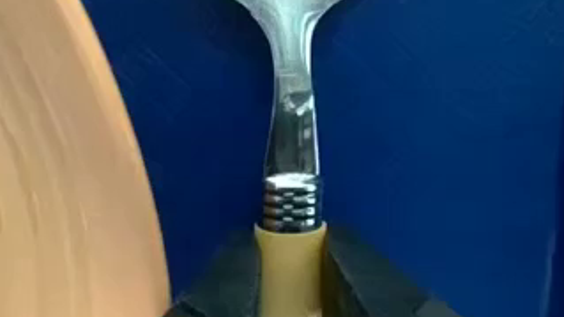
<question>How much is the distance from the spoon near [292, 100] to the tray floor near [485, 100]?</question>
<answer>4.0 centimetres.</answer>
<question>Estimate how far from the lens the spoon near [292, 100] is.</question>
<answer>9.8 centimetres.</answer>
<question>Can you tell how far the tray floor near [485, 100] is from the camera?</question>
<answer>11.4 centimetres.</answer>
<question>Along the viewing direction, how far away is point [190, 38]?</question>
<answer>10.3 centimetres.</answer>
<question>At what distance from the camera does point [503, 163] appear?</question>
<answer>11.9 centimetres.</answer>
